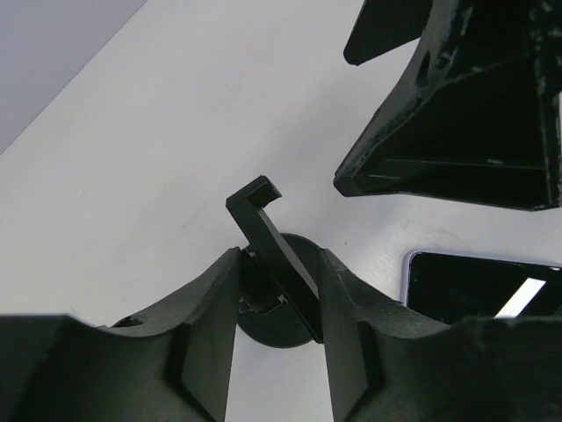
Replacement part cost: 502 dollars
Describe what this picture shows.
Two dark gripper fingers close around a black bar-shaped object above a round black piece on a pale surface, with other black objects to the right.
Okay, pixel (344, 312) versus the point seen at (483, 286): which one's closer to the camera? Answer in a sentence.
Looking at pixel (344, 312) and the point seen at (483, 286), the camera sits closer to pixel (344, 312).
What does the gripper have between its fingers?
a black bar-shaped object
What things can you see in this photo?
gripper fingers, a black bar-shaped object, a black disc, a large black angular object, a dark flat item with a white strip, a pale surface
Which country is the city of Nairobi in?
Nairobi is in Kenya.
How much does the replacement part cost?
502 dollars
